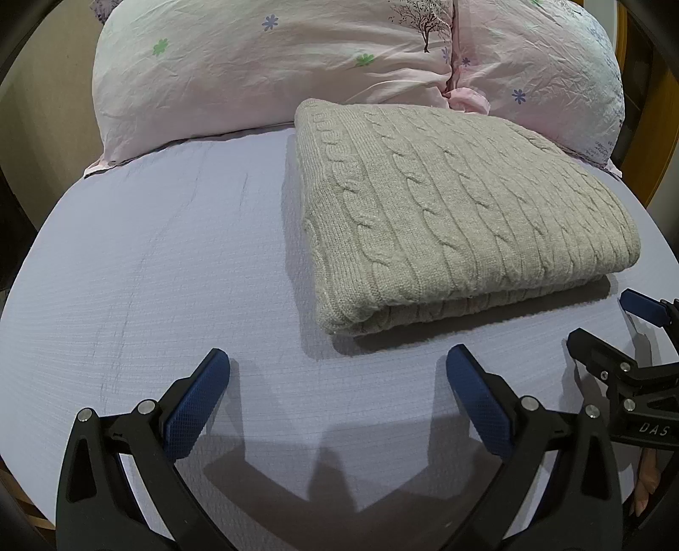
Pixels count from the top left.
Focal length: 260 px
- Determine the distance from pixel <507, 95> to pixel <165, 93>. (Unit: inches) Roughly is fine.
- They're about 17 inches apart.
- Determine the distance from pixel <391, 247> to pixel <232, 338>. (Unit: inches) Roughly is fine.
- They're about 3 inches apart.
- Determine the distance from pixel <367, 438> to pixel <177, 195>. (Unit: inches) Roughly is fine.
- They're about 8 inches apart.
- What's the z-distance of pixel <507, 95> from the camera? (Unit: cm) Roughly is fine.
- Somewhere near 23 centimetres.
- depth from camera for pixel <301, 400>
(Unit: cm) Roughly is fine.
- Estimated at 10 centimetres.
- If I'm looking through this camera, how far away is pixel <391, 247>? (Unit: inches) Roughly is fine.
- Roughly 4 inches from the viewpoint.
